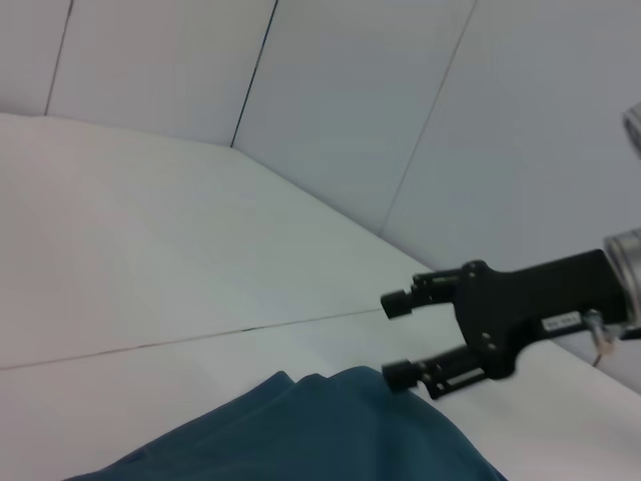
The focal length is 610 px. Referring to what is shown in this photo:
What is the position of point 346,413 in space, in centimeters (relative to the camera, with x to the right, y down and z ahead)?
(2.5, 13.2, 47.7)

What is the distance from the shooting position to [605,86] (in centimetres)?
82.7

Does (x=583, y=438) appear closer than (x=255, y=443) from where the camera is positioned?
No

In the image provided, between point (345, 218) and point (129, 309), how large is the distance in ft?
1.981

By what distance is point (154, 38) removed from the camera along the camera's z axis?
1029mm

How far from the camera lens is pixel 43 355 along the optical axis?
0.420 metres

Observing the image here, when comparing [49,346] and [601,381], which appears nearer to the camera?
[49,346]

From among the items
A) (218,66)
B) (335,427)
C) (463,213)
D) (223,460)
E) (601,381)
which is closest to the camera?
(223,460)

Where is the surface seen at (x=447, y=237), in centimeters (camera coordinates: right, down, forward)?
(21.2, -1.1, 97.4)

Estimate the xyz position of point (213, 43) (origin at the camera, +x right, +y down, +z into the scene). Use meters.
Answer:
(-0.183, -0.366, 1.116)

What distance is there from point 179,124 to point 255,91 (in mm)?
174

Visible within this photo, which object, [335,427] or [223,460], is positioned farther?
[335,427]

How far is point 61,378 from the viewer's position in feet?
1.328

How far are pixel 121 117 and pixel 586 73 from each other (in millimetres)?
732

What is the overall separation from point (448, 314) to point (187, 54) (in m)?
0.652

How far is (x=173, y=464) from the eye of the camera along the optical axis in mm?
365

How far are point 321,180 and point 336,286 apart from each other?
0.417 metres

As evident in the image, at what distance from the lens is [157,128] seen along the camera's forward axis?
3.659ft

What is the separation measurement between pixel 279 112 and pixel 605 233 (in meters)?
0.629

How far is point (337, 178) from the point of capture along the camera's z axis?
3.635ft

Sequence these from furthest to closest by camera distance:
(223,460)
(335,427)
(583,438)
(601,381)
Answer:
(601,381), (583,438), (335,427), (223,460)

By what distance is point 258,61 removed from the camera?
1210mm

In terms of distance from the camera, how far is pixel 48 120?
94.2 centimetres
